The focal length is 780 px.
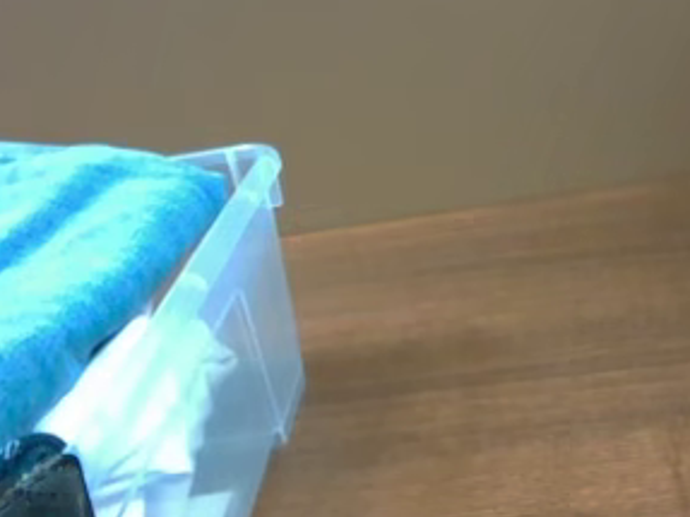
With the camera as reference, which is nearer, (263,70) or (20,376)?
(20,376)

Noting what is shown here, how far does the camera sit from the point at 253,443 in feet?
1.268

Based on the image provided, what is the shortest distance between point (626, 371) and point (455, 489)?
11.4cm

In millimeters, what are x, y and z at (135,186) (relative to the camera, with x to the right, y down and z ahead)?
(-99, -36, 403)

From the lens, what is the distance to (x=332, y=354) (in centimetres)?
48.9

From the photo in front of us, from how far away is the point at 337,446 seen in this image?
1.351ft

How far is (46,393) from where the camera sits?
0.306m

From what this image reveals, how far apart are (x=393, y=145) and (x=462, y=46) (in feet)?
0.315

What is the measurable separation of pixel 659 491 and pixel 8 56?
54.5 cm

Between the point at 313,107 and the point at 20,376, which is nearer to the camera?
the point at 20,376

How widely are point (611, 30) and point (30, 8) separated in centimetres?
42.2

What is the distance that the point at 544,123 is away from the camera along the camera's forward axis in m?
0.583

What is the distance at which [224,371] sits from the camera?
13.87 inches

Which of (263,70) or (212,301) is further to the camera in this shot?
(263,70)

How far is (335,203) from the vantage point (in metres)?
0.646

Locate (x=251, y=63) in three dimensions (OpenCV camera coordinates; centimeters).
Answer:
(-6.7, -14.6, 59.6)

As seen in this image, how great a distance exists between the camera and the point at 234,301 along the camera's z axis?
359 mm

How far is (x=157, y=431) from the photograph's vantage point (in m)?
0.282

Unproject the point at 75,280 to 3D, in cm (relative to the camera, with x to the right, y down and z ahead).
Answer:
(-10.8, 0.8, 34.6)

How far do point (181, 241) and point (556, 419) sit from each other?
20.1cm

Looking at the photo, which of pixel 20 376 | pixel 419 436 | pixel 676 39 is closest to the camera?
pixel 20 376

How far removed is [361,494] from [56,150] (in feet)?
0.778

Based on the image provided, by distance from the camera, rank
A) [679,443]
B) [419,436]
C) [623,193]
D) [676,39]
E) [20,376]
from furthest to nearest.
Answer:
[623,193], [676,39], [419,436], [679,443], [20,376]
